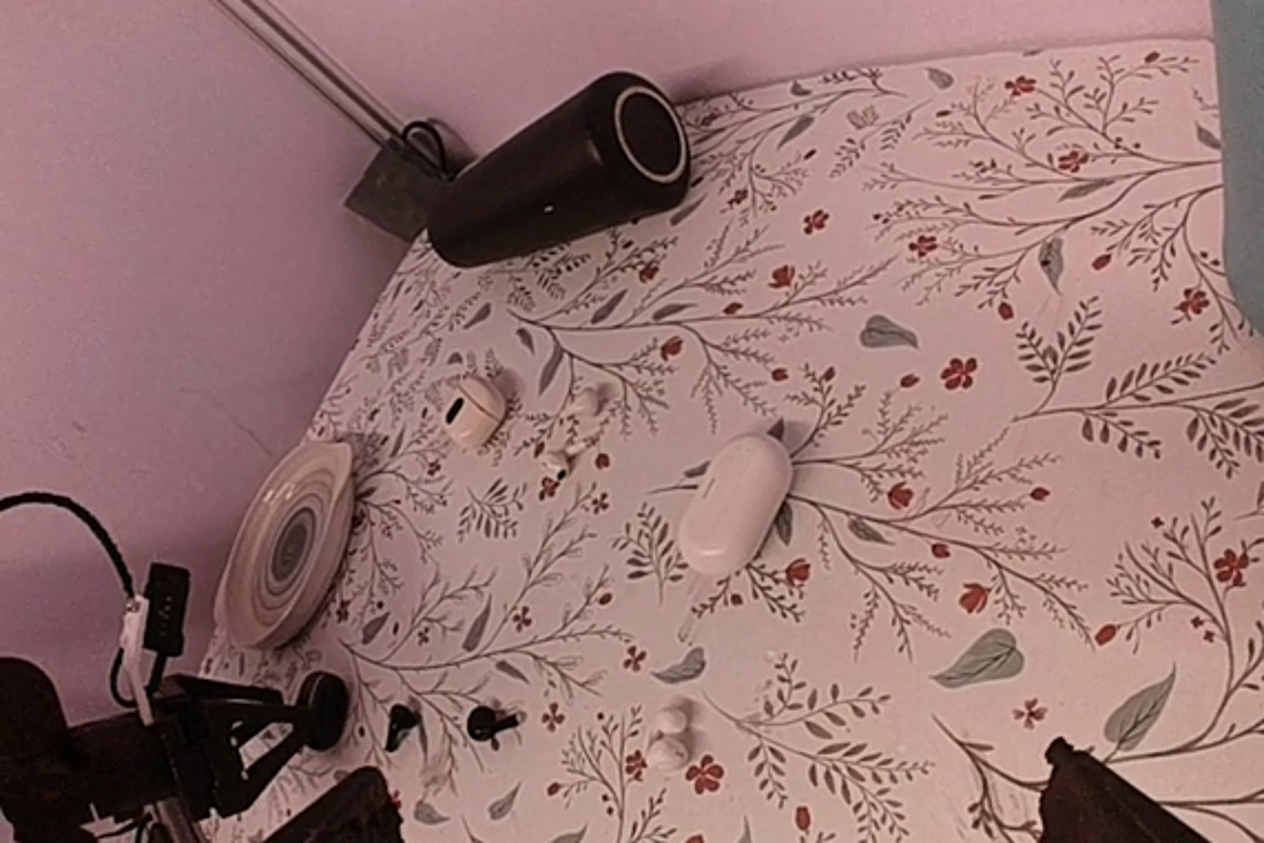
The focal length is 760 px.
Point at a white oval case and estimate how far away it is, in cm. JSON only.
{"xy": [733, 503], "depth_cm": 32.0}
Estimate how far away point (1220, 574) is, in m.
0.215
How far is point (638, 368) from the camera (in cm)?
43.2
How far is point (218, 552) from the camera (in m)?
0.667
